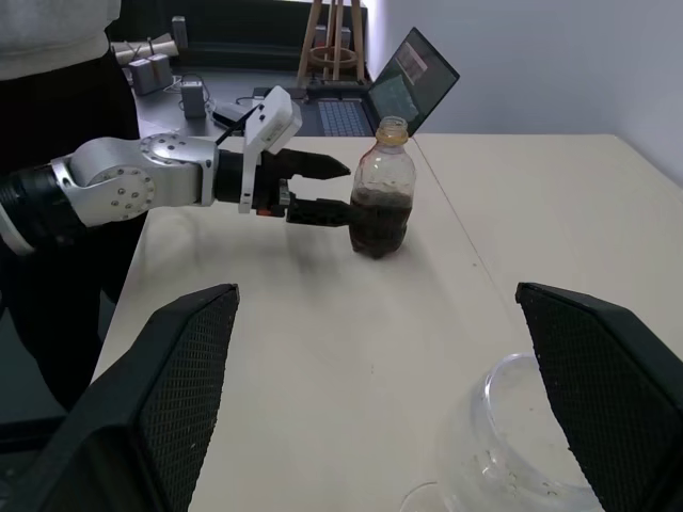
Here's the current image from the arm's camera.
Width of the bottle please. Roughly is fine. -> 0.06 metres.
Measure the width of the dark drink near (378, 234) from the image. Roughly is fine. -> 0.06 metres.
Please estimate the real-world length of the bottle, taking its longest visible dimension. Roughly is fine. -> 0.15 metres.
